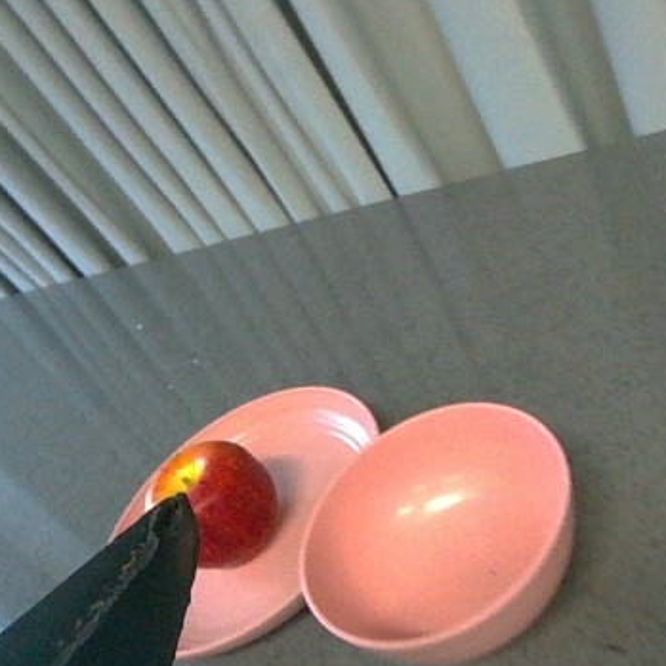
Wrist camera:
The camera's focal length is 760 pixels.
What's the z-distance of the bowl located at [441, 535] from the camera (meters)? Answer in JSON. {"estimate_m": 0.398}
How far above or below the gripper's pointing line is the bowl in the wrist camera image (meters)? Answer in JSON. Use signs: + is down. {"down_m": 0.218}
